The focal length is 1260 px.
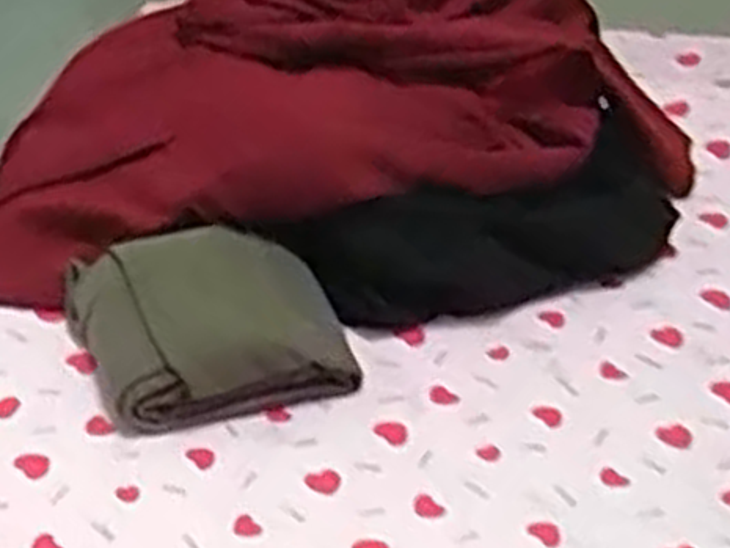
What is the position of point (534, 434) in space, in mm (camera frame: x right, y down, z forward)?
(105, 100, 791)

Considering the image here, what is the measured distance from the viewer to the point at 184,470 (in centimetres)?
75.6

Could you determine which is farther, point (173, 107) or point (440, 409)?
point (173, 107)

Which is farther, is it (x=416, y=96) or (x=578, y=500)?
(x=416, y=96)

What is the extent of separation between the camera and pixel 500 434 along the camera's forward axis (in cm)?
78.9

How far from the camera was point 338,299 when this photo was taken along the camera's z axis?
0.87 m

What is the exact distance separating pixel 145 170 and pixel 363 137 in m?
0.16

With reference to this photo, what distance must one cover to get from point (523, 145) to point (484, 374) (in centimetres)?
16.8

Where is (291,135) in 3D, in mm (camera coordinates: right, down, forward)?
(-53, -100, 906)

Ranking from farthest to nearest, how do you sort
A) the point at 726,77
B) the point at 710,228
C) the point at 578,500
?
the point at 726,77 > the point at 710,228 > the point at 578,500

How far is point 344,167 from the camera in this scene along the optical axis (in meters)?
0.88

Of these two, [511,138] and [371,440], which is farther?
[511,138]

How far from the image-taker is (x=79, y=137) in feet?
3.16

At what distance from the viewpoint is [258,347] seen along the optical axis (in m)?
0.77

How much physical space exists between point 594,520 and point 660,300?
219 millimetres

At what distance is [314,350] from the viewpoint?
2.598 ft

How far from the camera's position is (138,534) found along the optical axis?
0.71 meters

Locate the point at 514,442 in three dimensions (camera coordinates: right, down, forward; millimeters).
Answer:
(92, 104, 786)

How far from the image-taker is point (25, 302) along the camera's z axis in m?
0.86

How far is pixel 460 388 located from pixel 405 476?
8.7cm

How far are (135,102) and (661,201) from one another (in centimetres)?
40.9

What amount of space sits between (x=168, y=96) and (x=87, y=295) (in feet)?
0.65

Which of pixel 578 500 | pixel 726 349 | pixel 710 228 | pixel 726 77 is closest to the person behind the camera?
pixel 578 500
